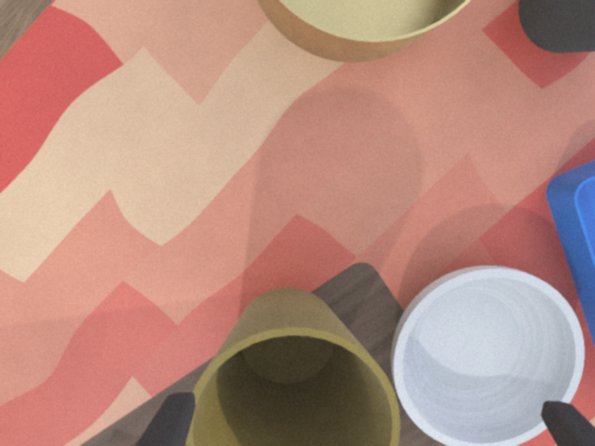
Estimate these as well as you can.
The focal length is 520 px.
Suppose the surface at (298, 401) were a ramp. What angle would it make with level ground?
82 deg
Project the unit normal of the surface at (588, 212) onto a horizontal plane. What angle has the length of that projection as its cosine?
90 deg
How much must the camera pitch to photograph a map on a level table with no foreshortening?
10 deg
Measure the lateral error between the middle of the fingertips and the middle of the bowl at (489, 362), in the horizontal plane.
10 cm
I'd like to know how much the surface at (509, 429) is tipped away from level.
83 deg
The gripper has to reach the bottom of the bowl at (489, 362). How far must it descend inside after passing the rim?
3 cm
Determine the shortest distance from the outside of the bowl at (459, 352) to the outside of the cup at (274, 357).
2 cm
